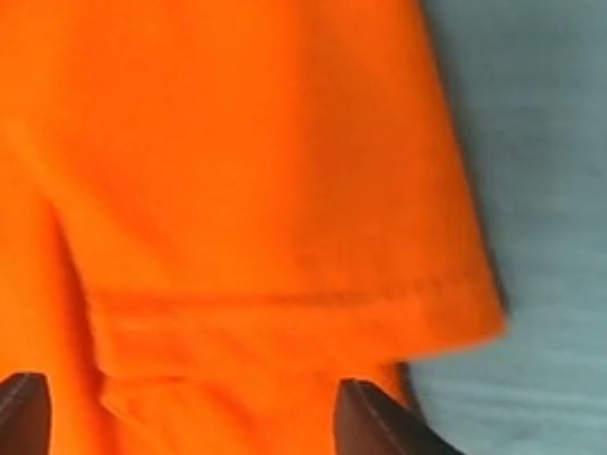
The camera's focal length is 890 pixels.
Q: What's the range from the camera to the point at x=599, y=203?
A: 197 millimeters.
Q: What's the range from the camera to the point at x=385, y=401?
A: 126 millimeters.
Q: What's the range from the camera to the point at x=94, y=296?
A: 232 millimeters.
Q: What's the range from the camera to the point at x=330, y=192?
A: 207 millimeters.
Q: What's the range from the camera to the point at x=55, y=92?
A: 218 millimeters.
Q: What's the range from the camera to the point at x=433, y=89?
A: 198 millimeters.
